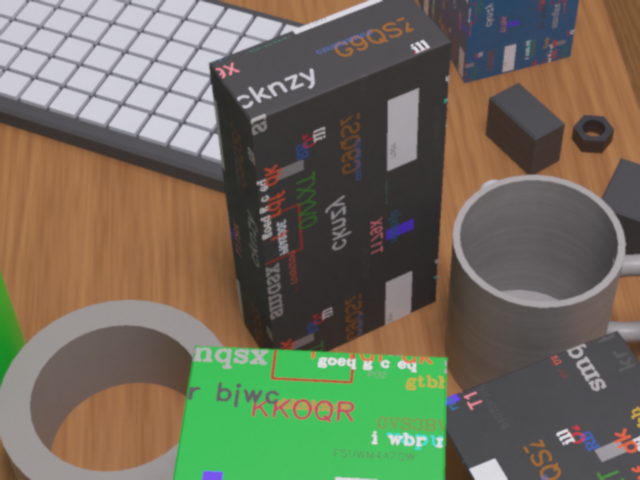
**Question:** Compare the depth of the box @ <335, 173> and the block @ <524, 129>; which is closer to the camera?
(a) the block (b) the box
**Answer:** (b) the box

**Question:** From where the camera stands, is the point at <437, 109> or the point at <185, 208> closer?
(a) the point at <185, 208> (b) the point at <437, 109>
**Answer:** (b) the point at <437, 109>

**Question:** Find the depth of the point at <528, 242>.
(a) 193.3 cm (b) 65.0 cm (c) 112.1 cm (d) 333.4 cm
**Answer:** (b) 65.0 cm

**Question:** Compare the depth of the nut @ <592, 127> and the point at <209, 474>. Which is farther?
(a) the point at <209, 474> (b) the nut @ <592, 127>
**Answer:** (b) the nut @ <592, 127>

